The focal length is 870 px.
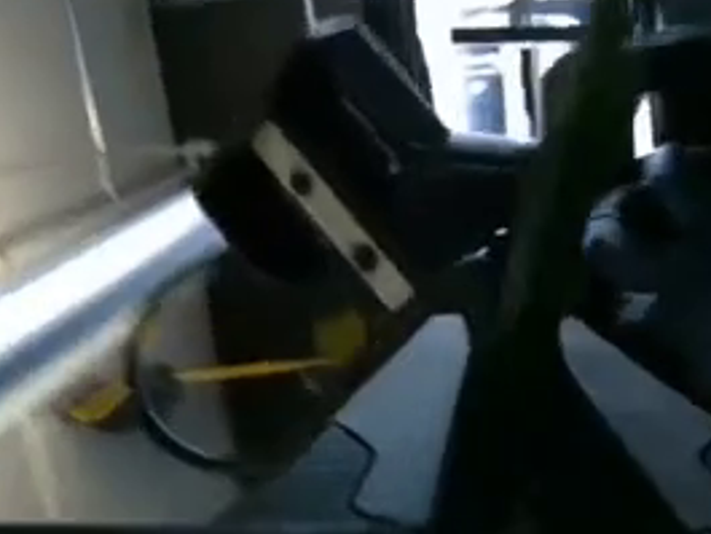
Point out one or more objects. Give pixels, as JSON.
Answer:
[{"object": "green stem", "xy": [532, 240]}]

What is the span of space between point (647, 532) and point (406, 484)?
19 mm

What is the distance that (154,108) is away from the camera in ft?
10.662

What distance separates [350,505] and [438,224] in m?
0.186

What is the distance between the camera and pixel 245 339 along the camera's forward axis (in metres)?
3.492

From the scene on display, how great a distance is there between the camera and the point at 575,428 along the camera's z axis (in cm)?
8.2

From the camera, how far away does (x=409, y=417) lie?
7.5 centimetres

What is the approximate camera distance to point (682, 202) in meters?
0.192

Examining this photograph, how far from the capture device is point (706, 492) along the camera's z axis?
2.43 inches

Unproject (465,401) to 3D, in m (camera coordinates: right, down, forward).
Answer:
(0.010, 0.012, 0.082)

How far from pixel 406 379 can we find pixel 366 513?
0.95 inches

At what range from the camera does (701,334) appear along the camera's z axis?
0.167 metres

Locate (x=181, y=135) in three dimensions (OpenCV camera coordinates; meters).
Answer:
(-0.669, -0.514, 3.413)

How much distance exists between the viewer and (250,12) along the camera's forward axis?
10.591 feet
